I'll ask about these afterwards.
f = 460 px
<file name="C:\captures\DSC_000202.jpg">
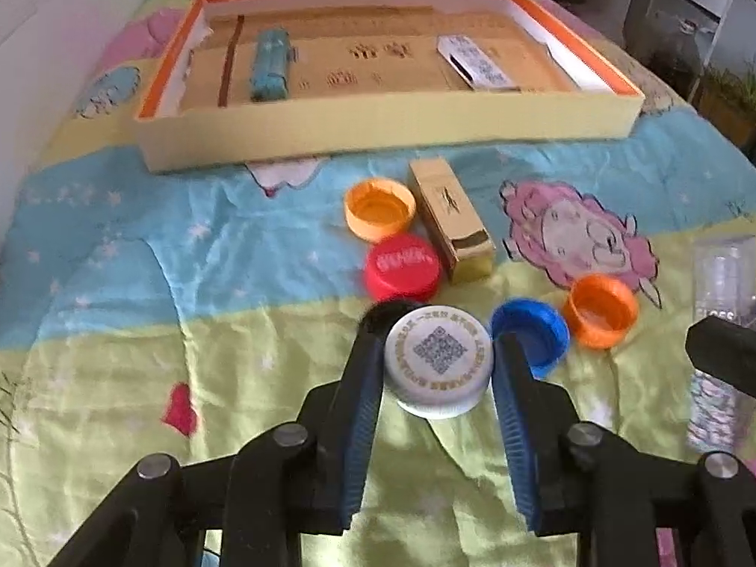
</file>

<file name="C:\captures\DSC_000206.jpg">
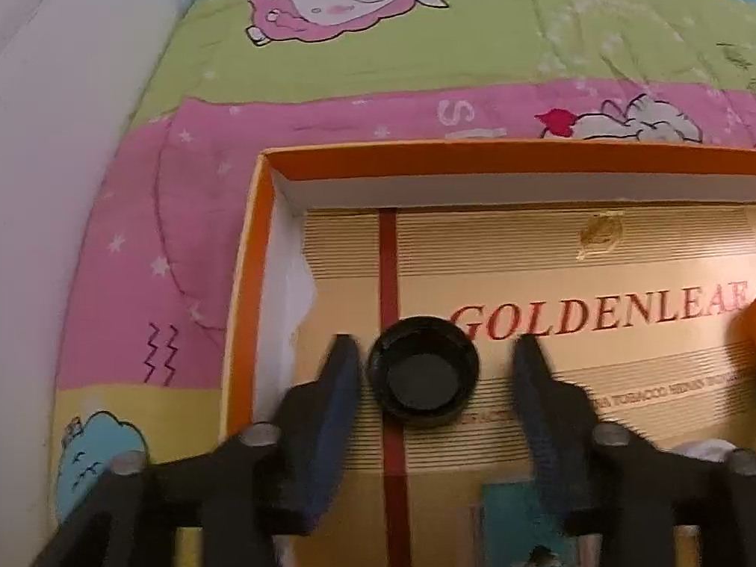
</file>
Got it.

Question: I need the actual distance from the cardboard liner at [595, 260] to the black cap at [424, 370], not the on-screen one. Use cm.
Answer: About 7.0 cm

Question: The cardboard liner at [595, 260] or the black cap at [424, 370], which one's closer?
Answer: The black cap

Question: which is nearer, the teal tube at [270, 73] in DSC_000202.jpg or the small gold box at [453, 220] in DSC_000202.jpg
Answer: The small gold box

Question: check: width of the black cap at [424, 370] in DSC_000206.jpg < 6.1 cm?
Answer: Yes

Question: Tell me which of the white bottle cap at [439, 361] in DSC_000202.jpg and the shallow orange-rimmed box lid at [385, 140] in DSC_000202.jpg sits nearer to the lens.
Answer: The white bottle cap

